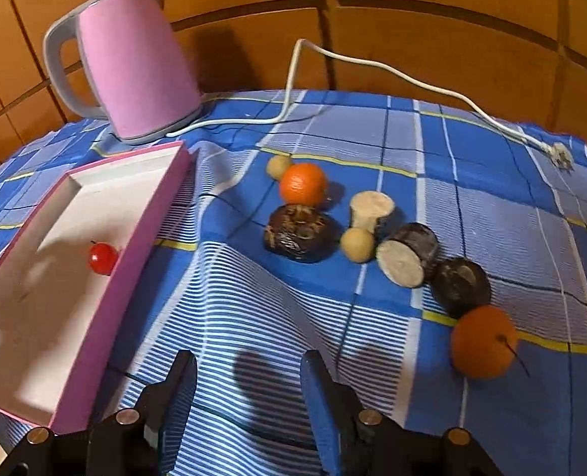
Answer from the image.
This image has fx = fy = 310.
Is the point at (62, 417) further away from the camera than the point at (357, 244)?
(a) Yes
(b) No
(b)
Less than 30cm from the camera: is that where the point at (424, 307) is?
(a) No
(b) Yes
(b)
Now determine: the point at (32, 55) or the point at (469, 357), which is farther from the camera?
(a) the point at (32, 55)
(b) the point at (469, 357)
(a)
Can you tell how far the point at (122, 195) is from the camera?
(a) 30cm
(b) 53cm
(a)
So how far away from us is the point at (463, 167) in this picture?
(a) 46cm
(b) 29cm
(b)
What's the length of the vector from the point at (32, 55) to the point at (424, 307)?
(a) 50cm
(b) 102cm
(b)
